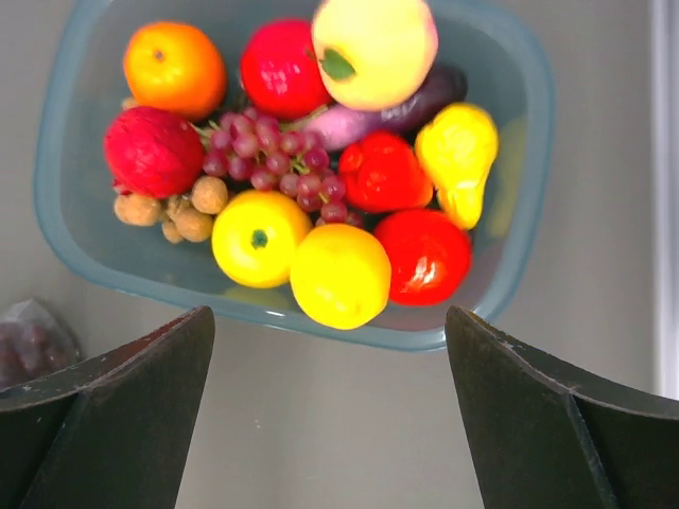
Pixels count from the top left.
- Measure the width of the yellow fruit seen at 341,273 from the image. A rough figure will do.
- For the yellow fruit seen at 341,273, the width is 0.06m.
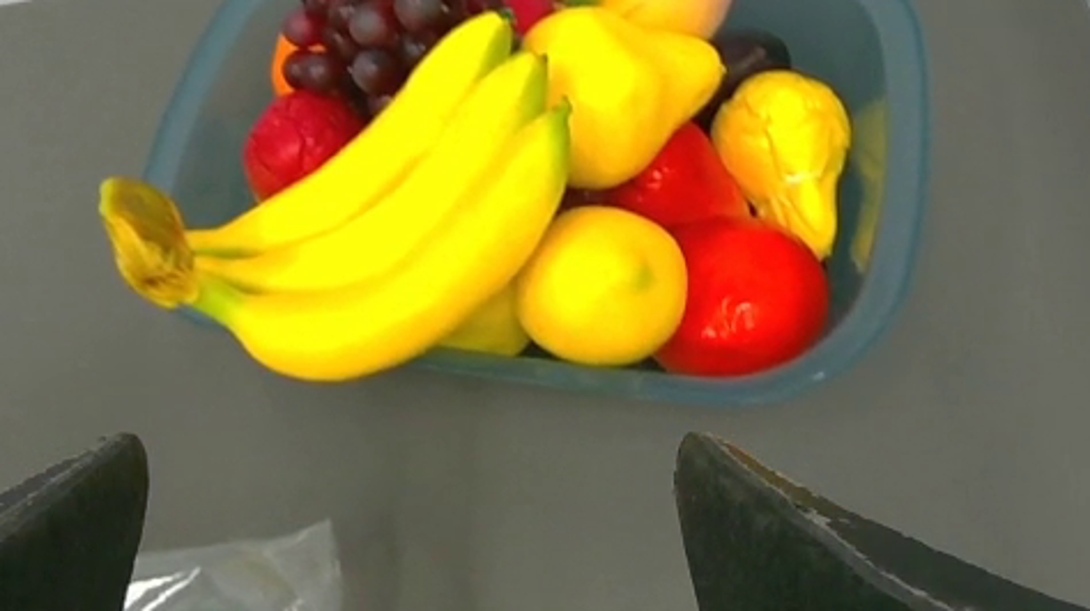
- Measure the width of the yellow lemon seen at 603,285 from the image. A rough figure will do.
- For the yellow lemon seen at 603,285, the width is 0.06m.
